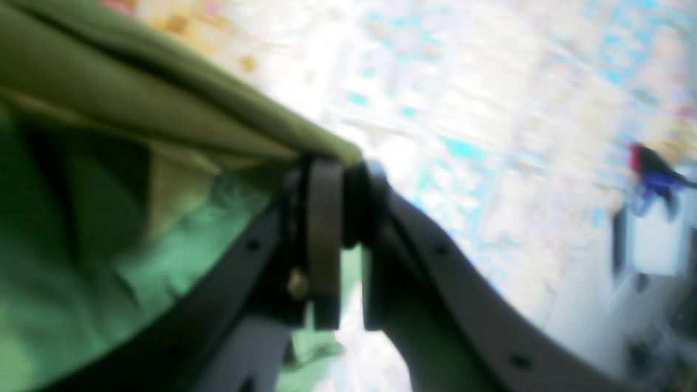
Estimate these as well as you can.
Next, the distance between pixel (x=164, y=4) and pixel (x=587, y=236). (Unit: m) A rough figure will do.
0.49 metres
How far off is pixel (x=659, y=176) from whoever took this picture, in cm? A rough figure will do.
50 centimetres
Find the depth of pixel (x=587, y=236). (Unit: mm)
473 millimetres
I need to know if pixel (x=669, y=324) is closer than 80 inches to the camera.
yes
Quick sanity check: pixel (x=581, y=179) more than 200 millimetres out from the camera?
yes
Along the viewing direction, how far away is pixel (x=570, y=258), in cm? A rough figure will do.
46 centimetres
